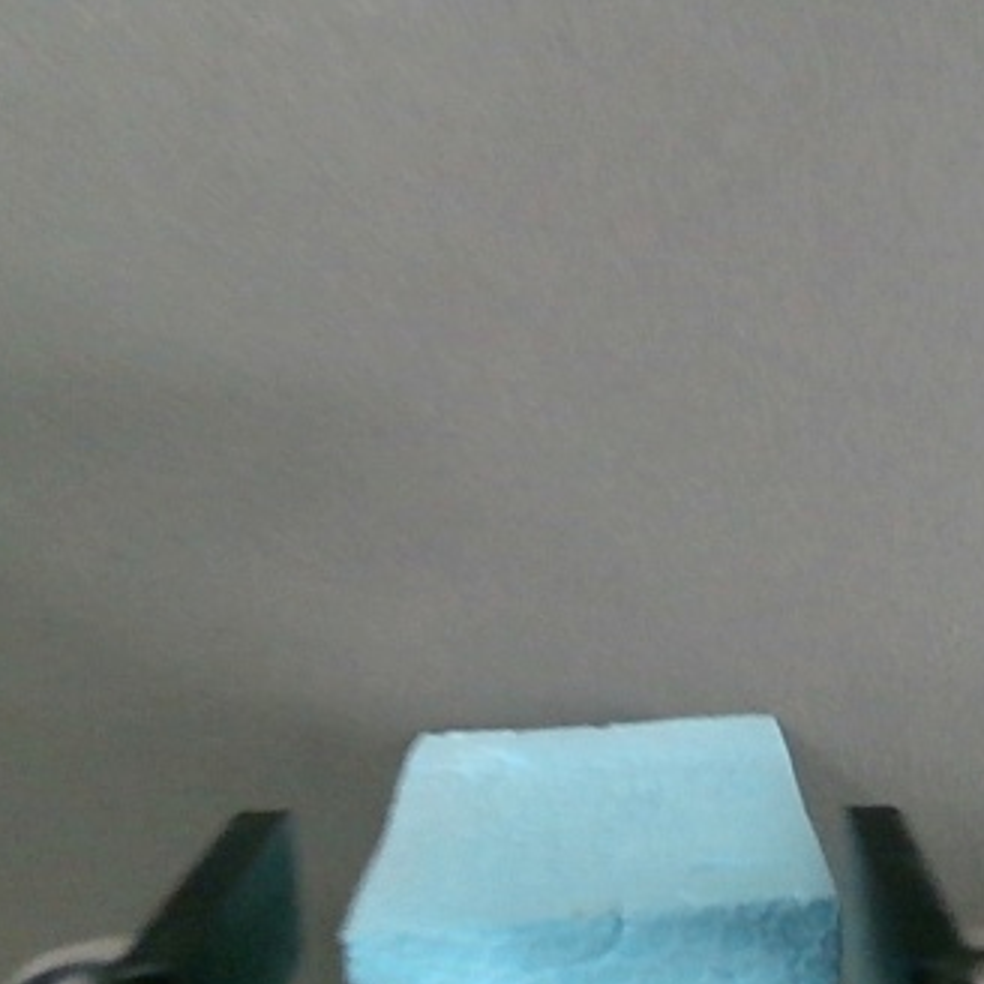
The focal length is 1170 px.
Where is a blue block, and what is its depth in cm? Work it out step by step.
Location: (592, 922)
Edge pixels: (347, 959), (835, 939)
Apparent size = √((835 - 347)² + (959 - 939)²) = 488 px
Actual size ≈ 5.9 cm
Distance from the camera = focal length · actual size / apparent size = 1170 · 5.9 / 488 = 14.1 cm
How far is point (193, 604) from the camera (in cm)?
19.1
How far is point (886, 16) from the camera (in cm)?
18.3
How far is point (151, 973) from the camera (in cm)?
11.7
